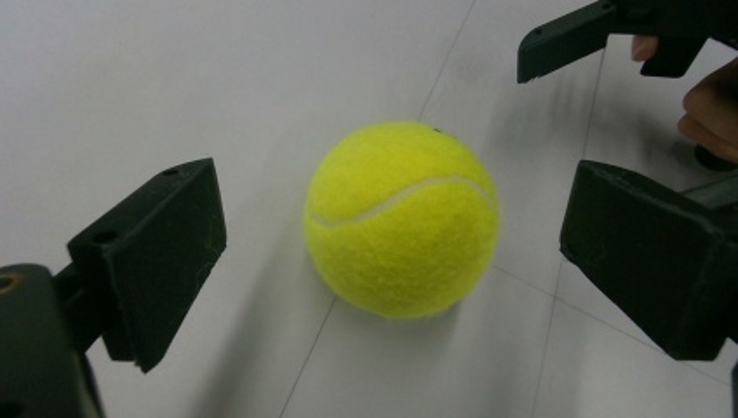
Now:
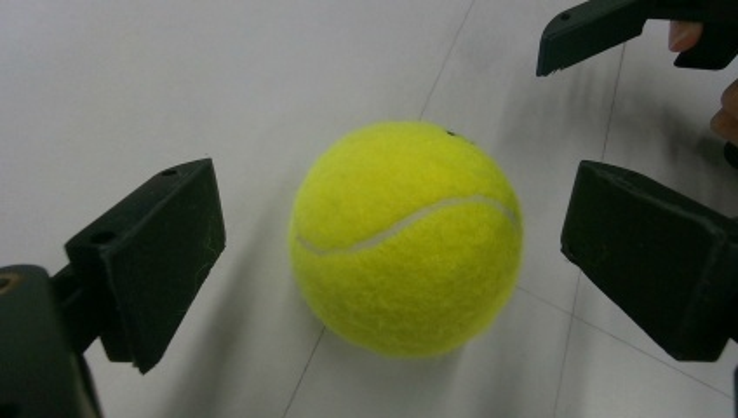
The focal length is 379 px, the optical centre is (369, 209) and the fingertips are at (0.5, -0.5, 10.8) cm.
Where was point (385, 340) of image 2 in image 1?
[384, 295]
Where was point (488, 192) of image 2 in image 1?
[466, 174]
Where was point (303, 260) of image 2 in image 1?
[317, 232]
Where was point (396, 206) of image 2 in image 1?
[391, 184]
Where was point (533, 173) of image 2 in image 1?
[518, 173]
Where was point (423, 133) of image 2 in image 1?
[414, 129]
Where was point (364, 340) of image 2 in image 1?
[367, 297]
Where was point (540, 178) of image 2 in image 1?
[525, 177]
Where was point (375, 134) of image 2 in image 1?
[374, 131]
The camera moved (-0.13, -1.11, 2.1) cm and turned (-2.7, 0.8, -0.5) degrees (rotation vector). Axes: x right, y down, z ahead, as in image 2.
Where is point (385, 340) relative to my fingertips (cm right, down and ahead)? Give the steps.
In image 1: (384, 295)
Lens distortion: small
With the camera's turn undone = (384, 295) rotated by (2.7, -0.8, 0.5) degrees = (378, 276)
Disparity in y = 276 − 340 = -64 px
Pixels from centre = 276 − 209 = 67 px
Depth = (focal length × move down − pixels from centre × move ahead) / disparity = (379 × (-1.11) − 67 × 2.1) / (-64) = (-420.69 − 140.7) / (-64) = -561.39 / (-64) = 8.8 cm
Right of the camera = (x − centre x) × depth / focal length = (385 − 369) × 8.8 / 379 = 0.4 cm
Down from the camera = (y − centre y) × depth / focal length = (340 − 209) × 8.8 / 379 = 3.0 cm
Offset = (right, down, depth) − fingertips = (0.4, 3.0, 8.8) − (0.5, -0.5, 10.8) = (-0.1, 3.5, -2.0) cm
Between the fingers? no
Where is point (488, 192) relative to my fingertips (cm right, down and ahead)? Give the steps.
In image 1: (466, 174)
Lens distortion: small
With the camera's turn undone = (466, 174) rotated by (2.7, -0.8, 0.5) degrees = (461, 157)
Disparity in y = 157 − 192 = -35 px
Pixels from centre = 157 − 209 = -52 px
Depth = (focal length × move down − pixels from centre × move ahead) / disparity = (379 × (-1.11) − (-52) × 2.1) / (-35) = (-420.69 − (-109.2)) / (-35) = -311.49 / (-35) = 8.9 cm
Right of the camera = (x − centre x) × depth / focal length = (488 − 369) × 8.9 / 379 = 2.8 cm
Down from the camera = (y − centre y) × depth / focal length = (192 − 209) × 8.9 / 379 = -0.4 cm
Offset = (right, down, depth) − fingertips = (2.8, -0.4, 8.9) − (0.5, -0.5, 10.8) = (2.3, 0.1, -1.9) cm
Between the fingers? maybe
